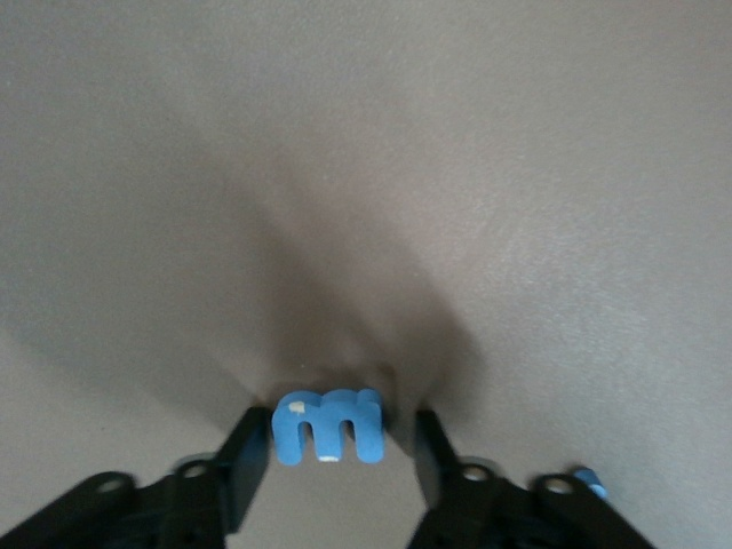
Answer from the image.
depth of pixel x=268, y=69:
12.0 centimeters
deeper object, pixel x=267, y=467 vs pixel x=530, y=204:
pixel x=267, y=467
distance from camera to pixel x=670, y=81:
11.8 centimeters
